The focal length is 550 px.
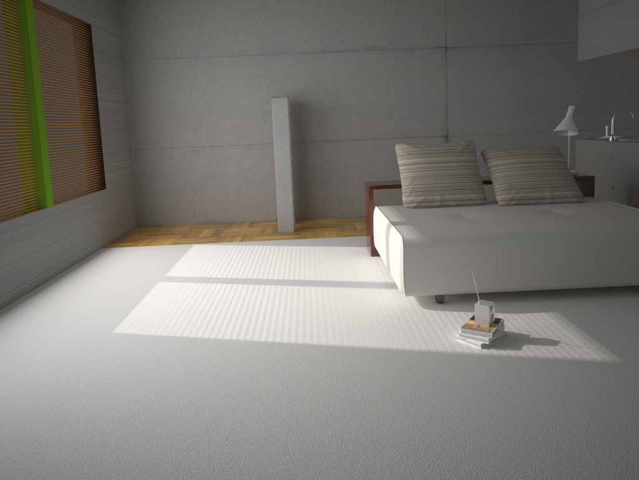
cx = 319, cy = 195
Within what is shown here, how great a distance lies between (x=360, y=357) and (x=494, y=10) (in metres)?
6.02

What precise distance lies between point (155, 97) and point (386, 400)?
6.06 metres

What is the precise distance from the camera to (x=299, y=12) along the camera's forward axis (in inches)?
296

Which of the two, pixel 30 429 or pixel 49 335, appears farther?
pixel 49 335

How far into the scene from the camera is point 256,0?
749 centimetres

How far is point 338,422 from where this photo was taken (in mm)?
2498

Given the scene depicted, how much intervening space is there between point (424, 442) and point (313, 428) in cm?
49

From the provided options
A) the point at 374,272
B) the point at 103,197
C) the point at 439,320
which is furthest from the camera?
the point at 103,197

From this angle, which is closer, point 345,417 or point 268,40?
point 345,417

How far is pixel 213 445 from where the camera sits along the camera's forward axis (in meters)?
2.35

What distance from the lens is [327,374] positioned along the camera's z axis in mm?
2975

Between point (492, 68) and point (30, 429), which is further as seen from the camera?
point (492, 68)

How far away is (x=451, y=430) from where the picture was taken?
7.84 ft

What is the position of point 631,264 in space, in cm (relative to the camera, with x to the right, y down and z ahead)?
(223, 49, 395)

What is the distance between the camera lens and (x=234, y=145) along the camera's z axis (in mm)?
7735

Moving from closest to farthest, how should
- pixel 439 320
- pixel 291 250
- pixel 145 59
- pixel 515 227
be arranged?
pixel 439 320 < pixel 515 227 < pixel 291 250 < pixel 145 59

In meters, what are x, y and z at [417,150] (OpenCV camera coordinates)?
(0.95, -0.44, 5.34)

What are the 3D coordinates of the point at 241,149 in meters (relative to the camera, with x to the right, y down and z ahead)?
(-1.09, -0.65, 7.75)

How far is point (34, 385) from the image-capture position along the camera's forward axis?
2.99 m

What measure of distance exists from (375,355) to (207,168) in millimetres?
5131

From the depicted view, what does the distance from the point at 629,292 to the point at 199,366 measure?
3.17 metres

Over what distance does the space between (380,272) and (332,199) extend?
3.02m

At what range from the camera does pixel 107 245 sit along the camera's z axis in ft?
21.8
